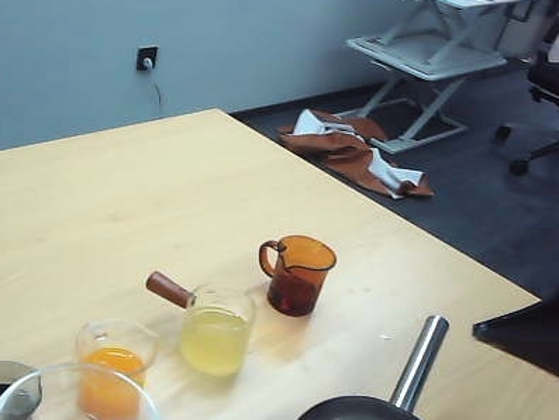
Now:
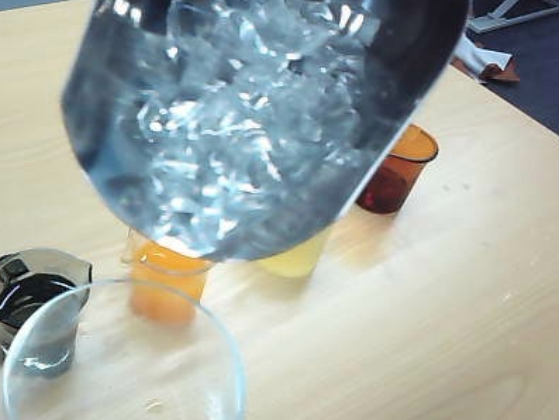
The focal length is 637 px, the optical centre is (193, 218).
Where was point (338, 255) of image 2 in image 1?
[261, 354]
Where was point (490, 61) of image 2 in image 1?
[404, 178]
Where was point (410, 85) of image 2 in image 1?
moved
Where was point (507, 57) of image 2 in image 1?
[419, 174]
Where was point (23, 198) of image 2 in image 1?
out of view
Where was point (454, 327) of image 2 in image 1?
hidden
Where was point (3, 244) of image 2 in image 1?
out of view
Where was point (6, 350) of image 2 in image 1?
out of view
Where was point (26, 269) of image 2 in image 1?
out of view
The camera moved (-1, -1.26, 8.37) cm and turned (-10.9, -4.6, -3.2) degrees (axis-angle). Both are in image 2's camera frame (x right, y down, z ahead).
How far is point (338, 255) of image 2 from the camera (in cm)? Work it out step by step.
Match in image 1: (261, 354)
Lens distortion: small
With the camera's turn undone = (261, 354) rotated by (10.9, 4.6, 3.2) degrees = (307, 237)
Parallax in x = 307 - 338 = -31 px
Pixels from centre = 307 - 193 = 114 px
Depth = (focal length * move right - pixels from centre * move ahead) / parallax = (637 * (-1) - 114 * 8.37) / (-31) = (-637 - 954.18) / (-31) = -1591.18 / (-31) = 51.3 cm
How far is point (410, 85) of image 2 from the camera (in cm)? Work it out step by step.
Match in image 1: it moved, so can't triangulate
Depth ≈ 22.0 cm
